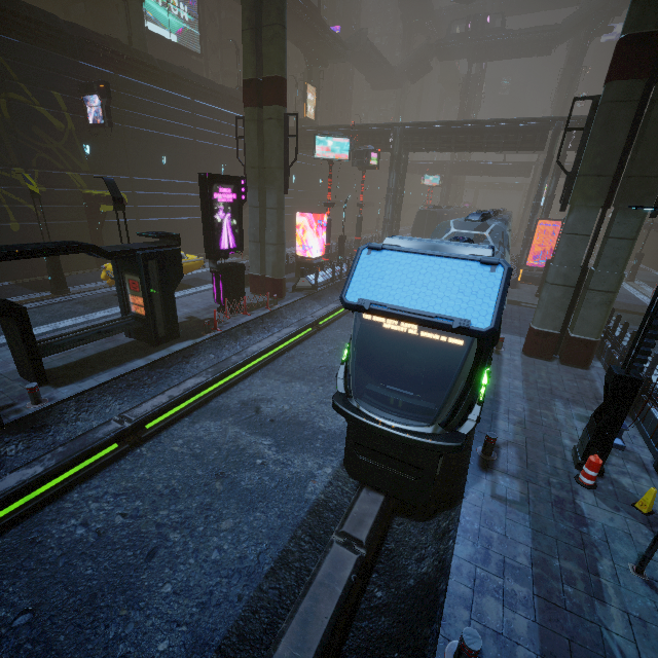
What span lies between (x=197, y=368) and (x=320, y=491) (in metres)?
6.84

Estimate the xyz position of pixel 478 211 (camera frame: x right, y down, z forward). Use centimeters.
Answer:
(551, -434, 1212)

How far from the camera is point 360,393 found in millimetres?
6559

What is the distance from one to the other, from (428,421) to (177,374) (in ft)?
30.1

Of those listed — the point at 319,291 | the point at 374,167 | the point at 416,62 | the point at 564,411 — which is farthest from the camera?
the point at 416,62

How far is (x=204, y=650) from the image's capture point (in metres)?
5.08

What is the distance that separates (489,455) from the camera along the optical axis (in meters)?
7.79

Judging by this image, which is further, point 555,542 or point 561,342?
point 561,342

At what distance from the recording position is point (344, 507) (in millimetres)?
7555

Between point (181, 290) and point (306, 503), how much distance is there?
15.1 metres

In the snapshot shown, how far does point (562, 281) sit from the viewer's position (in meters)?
11.8

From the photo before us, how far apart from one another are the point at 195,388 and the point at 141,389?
1799 millimetres

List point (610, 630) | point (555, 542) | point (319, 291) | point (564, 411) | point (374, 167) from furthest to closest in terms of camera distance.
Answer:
point (374, 167)
point (319, 291)
point (564, 411)
point (555, 542)
point (610, 630)

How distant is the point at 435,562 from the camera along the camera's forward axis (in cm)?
586

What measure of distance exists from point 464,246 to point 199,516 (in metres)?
7.71

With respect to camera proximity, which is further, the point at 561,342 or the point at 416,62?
the point at 416,62

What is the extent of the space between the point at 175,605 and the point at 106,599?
1.19m

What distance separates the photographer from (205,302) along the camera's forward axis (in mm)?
17062

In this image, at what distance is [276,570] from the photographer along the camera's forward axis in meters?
6.21

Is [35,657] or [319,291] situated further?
[319,291]

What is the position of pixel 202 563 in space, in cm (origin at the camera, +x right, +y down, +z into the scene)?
(-241, 446, 624)

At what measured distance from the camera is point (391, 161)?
3309 centimetres

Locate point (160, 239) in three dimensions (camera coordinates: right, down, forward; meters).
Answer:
(-6.49, -3.47, 12.70)
